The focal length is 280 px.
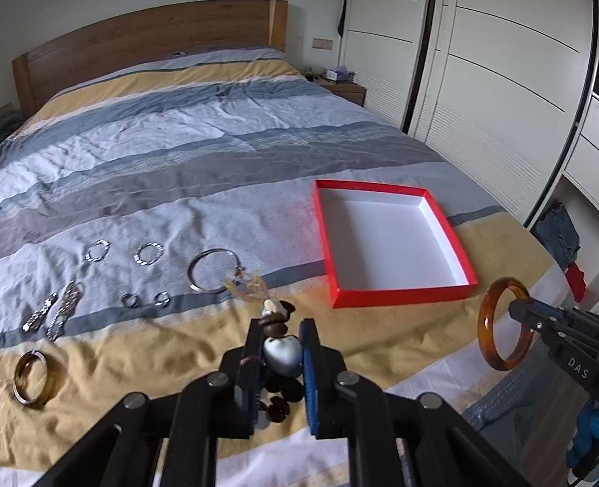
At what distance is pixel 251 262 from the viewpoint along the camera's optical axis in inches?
13.65

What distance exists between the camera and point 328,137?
66.1 cm

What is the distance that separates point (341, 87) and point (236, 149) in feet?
4.69

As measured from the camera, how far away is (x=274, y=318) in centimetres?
11.4

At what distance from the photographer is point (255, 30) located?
138.9 centimetres

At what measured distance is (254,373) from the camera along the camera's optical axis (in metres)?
0.08

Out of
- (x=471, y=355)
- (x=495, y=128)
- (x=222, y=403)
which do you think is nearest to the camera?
(x=222, y=403)

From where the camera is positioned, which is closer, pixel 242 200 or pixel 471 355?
pixel 471 355

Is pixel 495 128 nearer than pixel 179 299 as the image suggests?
No

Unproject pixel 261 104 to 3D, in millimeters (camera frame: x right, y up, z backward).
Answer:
(-126, 481, -851)

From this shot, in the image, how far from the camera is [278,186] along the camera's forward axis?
0.47 meters

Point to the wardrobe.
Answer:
(487, 65)

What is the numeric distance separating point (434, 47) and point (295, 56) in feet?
3.38

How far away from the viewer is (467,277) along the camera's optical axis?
331mm

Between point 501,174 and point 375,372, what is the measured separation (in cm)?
124.8

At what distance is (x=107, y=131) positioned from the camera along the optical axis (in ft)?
2.18

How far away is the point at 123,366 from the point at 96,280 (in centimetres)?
13.7

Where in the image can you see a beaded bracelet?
(282, 353)

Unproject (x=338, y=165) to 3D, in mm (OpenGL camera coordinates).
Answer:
(80, 159, -538)
